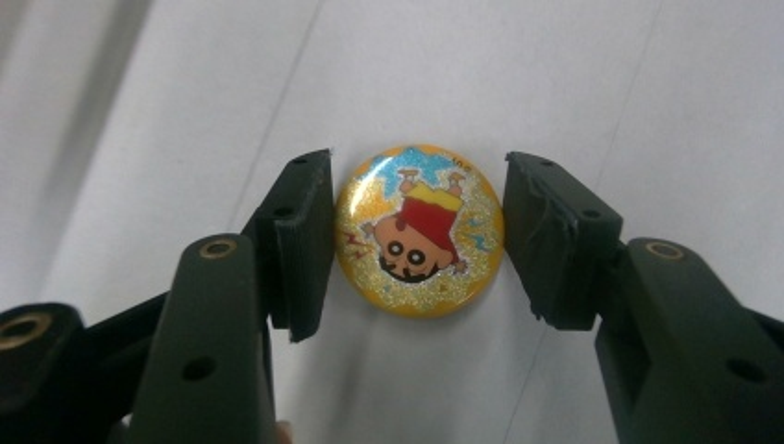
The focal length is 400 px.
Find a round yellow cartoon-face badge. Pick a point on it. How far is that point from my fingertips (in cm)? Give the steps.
Where the fingertips would meet: at (409, 204), depth ≈ 10.8 cm
Round yellow cartoon-face badge: at (420, 217), depth ≈ 9.5 cm
Forward = object depth - fingertip depth = 9.5 - 10.8 = -1.3 cm
Right of the fingertips ≈ 0.2 cm
Down from the fingertips ≈ 0.3 cm
Total distance = √(forward² + right² + down²) = √((-1.3)² + 0.2² + 0.3²) = 1.3 cm
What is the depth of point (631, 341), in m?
0.070
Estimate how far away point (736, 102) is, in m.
0.110
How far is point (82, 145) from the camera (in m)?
0.120
